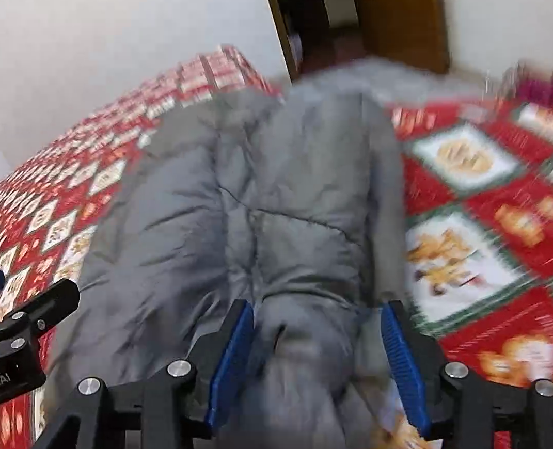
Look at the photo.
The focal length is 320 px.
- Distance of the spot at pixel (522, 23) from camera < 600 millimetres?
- No.
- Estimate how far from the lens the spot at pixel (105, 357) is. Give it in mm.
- Along the camera's viewing axis, the spot at pixel (105, 357) is 128 millimetres out.
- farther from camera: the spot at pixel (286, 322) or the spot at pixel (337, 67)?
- Between the spot at pixel (286, 322) and the spot at pixel (337, 67), the greater distance from the camera belongs to the spot at pixel (337, 67).
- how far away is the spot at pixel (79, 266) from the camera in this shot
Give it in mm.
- Seen from the camera, the spot at pixel (79, 266) lies at a depth of 366 millimetres.
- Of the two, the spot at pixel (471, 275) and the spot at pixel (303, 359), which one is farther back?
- Of the spot at pixel (471, 275) and the spot at pixel (303, 359), the more remote from the camera is the spot at pixel (471, 275).
